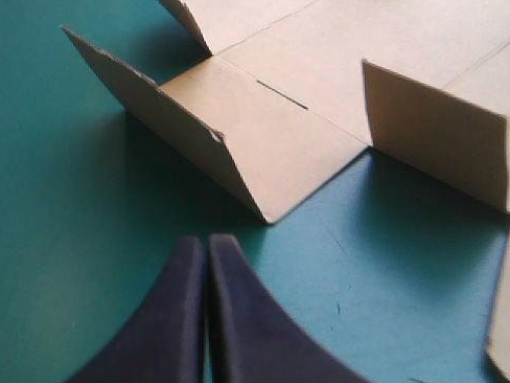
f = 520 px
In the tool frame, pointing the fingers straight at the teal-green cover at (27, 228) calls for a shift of 0.12 m to the left and 0.11 m down.
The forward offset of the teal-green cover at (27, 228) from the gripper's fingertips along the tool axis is 0.21 m.
